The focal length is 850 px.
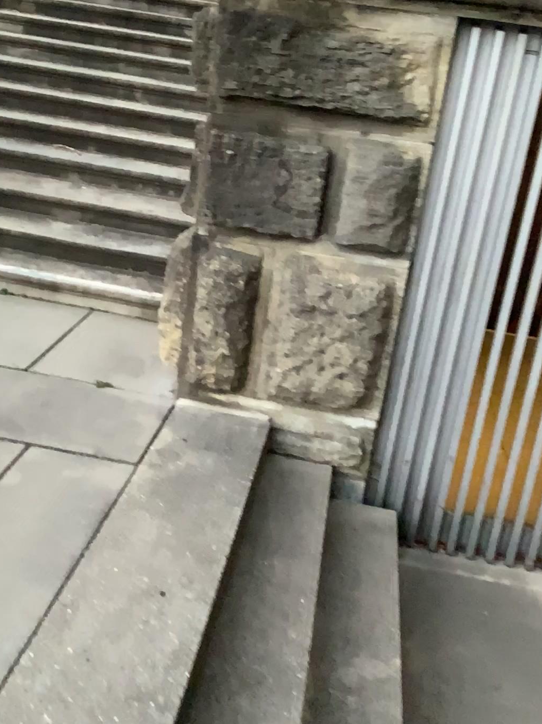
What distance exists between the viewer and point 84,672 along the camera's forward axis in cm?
202

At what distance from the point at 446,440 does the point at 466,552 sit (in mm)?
508

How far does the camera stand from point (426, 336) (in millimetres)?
3393

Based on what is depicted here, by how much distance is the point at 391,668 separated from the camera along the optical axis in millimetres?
2669

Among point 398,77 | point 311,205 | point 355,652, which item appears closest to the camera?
point 355,652

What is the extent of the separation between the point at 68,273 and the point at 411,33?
7.84 feet

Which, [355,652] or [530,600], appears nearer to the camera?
[355,652]

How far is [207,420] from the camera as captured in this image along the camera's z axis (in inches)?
133

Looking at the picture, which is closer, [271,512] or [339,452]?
[271,512]

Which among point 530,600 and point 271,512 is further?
point 530,600

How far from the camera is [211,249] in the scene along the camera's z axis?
3.28 m

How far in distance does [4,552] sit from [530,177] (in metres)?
2.22

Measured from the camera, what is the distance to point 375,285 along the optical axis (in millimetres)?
3195

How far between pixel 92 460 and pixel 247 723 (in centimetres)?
113

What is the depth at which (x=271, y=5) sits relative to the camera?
2922mm

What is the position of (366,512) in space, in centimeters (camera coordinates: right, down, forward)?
(39, 61, 348)

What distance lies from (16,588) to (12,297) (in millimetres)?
2332

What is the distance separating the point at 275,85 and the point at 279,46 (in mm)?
137

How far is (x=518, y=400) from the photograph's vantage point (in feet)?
11.2

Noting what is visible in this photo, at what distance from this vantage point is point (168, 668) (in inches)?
81.5

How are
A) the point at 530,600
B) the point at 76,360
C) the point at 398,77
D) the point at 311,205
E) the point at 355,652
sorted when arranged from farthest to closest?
the point at 76,360 > the point at 530,600 > the point at 311,205 > the point at 398,77 > the point at 355,652

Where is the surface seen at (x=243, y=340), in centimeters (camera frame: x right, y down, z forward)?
(-11, -8, 335)

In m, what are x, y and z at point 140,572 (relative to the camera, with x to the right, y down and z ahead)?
(-0.37, 0.59, 2.40)
